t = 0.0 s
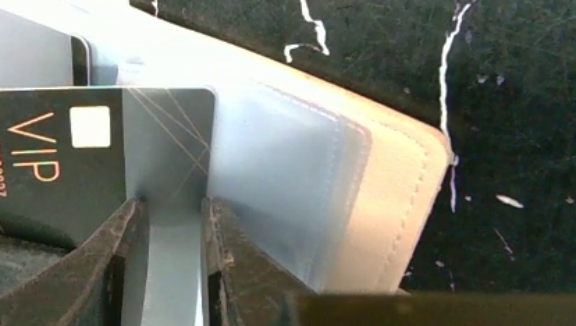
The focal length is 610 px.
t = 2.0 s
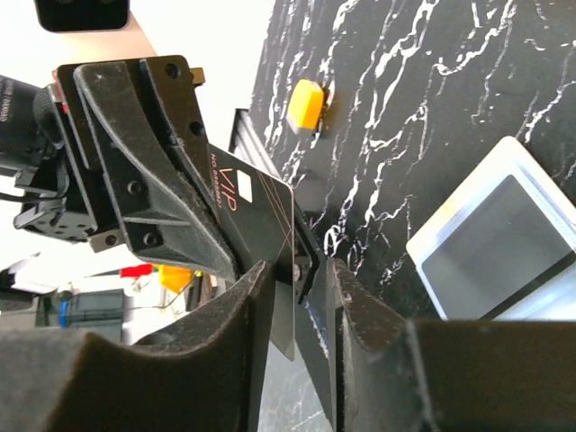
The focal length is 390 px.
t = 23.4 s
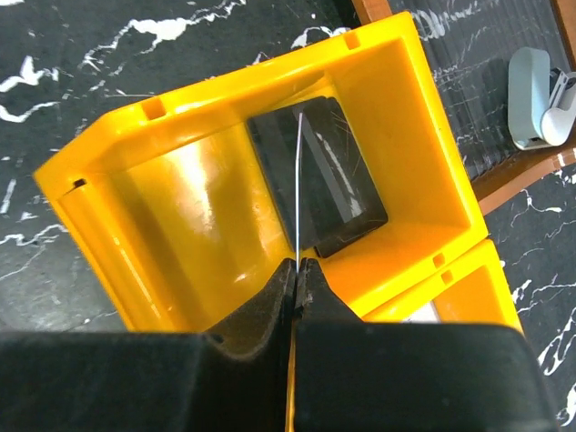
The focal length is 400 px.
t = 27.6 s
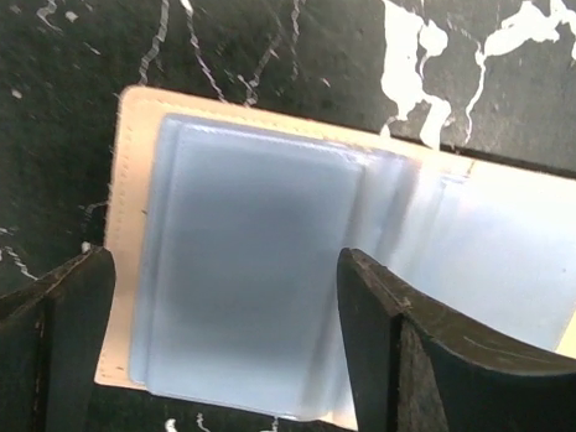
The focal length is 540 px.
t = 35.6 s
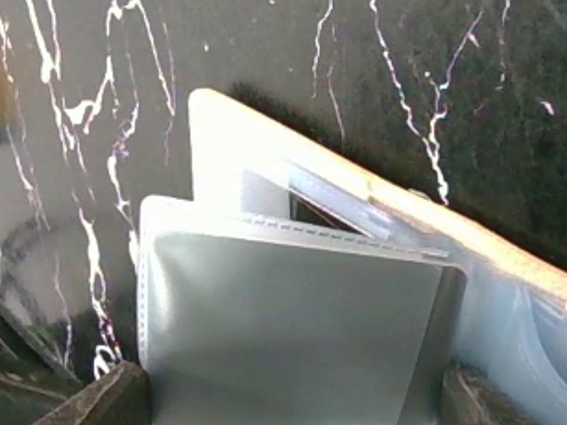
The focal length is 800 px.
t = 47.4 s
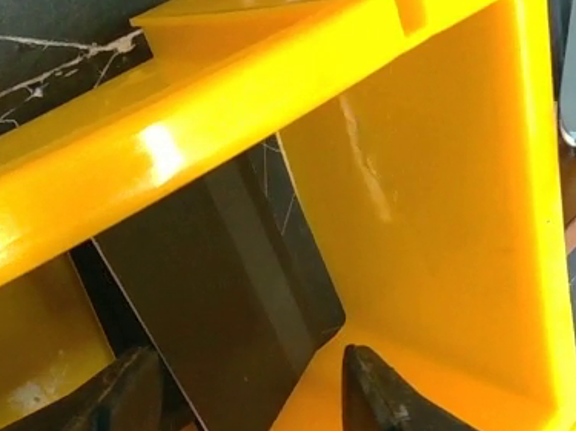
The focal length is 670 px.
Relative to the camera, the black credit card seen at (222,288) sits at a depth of 0.164 meters.
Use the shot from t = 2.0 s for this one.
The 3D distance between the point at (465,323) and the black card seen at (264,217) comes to 0.114 meters.
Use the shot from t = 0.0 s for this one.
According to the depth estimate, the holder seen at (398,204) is 0.124 meters from the camera.
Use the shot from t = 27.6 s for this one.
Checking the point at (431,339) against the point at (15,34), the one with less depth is the point at (431,339).
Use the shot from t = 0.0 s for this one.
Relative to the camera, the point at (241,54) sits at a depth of 0.128 meters.
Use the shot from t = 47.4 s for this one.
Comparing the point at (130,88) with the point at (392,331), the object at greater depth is the point at (392,331).
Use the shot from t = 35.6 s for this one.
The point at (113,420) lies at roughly 0.116 meters from the camera.
